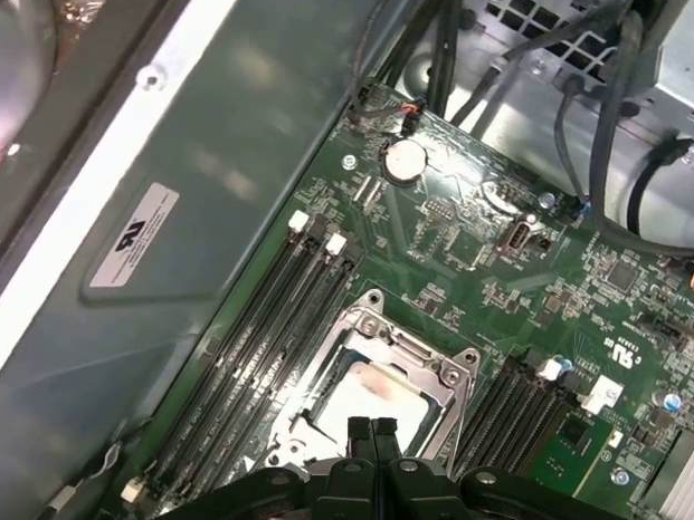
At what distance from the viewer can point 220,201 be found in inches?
5.97

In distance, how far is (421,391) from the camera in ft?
0.69

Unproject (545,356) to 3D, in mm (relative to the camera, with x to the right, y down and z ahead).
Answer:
(96, 47, 212)

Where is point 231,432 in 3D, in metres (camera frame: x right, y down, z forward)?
(-0.057, 0.085, 0.216)

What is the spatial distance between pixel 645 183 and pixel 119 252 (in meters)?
0.24

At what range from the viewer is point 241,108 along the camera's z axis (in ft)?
0.40

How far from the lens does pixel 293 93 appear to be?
153 millimetres

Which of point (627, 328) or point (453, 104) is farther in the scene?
point (453, 104)

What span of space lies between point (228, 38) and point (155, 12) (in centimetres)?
1.6

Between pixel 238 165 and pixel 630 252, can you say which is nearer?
pixel 238 165

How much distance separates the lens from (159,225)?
4.74 inches

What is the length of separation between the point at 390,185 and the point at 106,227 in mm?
150

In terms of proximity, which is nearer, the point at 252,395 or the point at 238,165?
the point at 238,165

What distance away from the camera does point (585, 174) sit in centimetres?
23.6

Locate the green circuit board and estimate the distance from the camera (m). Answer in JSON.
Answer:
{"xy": [459, 251], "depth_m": 0.222}

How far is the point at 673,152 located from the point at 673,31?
104mm

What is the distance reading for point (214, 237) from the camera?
6.50 inches

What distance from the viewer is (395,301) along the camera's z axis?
0.22 m
